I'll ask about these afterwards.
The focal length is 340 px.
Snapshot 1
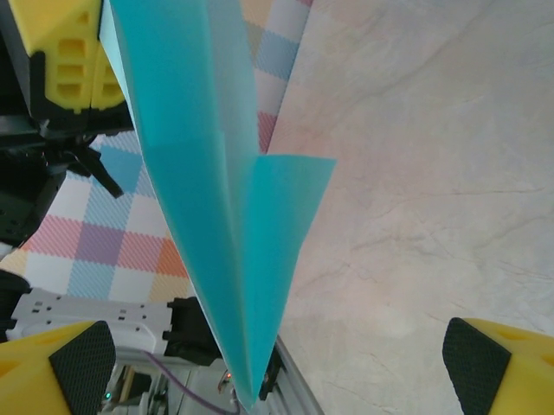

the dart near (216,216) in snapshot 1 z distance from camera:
103 mm.
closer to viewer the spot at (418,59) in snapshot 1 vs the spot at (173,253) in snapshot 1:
The spot at (418,59) in snapshot 1.
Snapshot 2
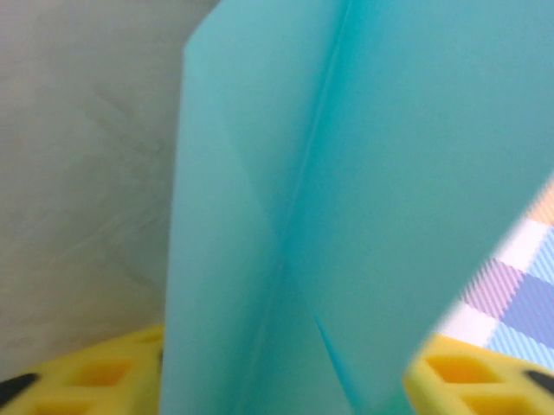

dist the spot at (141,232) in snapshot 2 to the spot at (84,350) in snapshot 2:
28 mm.
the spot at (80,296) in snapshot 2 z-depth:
74 mm.
